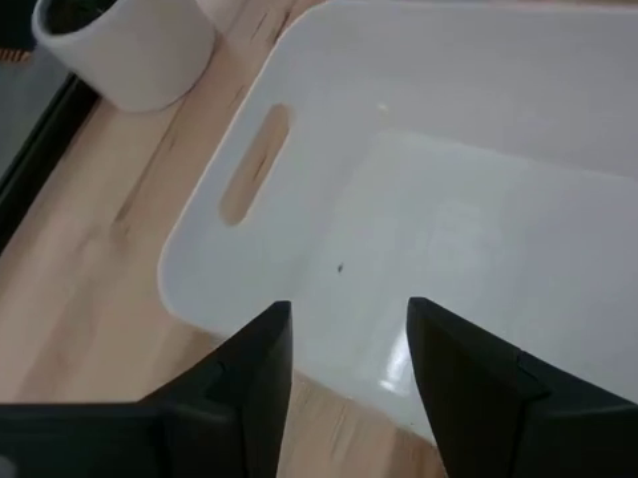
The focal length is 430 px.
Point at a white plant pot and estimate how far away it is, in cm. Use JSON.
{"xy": [137, 53], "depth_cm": 28.1}
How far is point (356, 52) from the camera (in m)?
0.203
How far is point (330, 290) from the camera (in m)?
0.211
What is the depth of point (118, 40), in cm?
27.0
